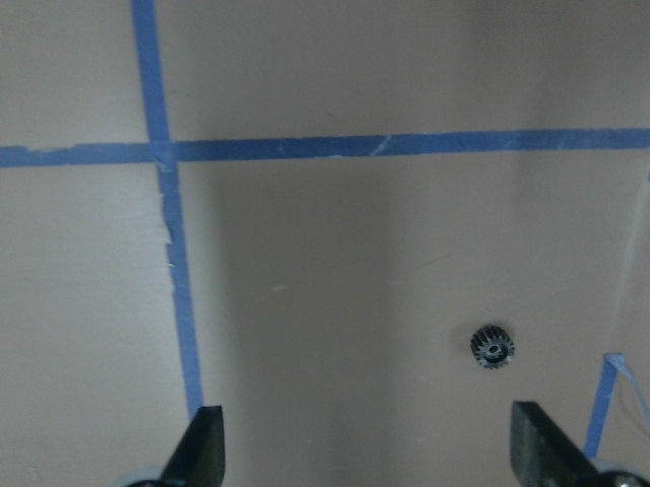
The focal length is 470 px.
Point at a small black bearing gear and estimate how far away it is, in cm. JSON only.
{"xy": [493, 347], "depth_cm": 26.3}
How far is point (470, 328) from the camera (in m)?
0.263
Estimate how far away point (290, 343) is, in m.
0.264
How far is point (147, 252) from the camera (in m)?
0.242
